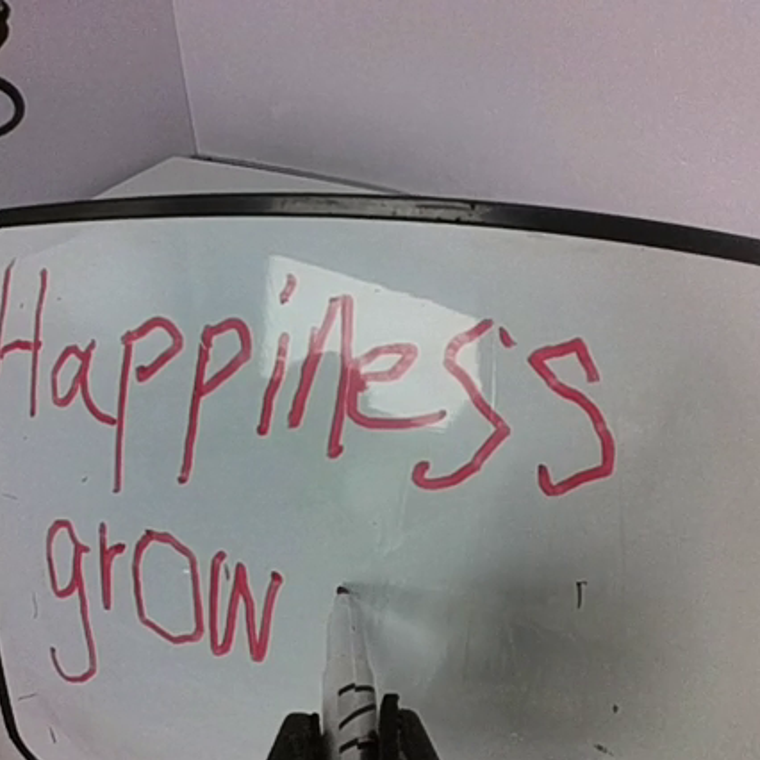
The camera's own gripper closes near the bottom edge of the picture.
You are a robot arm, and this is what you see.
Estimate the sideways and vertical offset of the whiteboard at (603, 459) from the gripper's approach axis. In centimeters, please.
right: 5.3 cm, up: 2.6 cm

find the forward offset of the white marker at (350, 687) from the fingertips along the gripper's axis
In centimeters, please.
0.8 cm

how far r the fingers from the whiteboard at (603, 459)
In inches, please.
3.0 in

